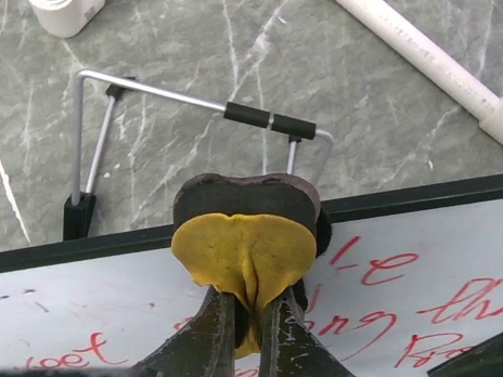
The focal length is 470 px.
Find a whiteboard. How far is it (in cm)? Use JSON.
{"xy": [431, 277], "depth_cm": 16.5}
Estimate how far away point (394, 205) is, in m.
0.14
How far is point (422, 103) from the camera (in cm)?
43.8
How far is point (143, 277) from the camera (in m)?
0.16
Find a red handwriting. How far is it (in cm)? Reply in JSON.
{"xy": [445, 339], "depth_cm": 20.6}
